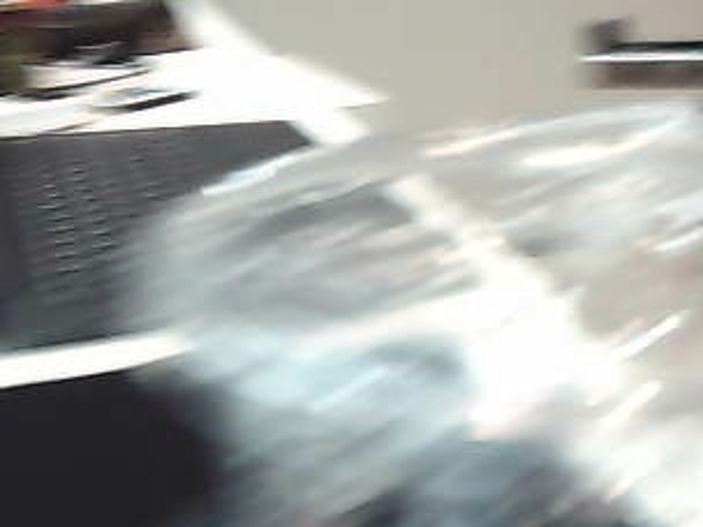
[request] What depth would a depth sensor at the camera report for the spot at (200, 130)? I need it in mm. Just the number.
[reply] 698
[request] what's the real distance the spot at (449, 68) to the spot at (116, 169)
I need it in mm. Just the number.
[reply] 1346
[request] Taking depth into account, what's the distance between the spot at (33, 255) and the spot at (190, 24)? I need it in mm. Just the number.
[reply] 586
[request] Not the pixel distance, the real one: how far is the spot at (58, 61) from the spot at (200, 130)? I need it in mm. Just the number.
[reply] 276
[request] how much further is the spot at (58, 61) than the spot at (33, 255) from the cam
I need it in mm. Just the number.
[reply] 426
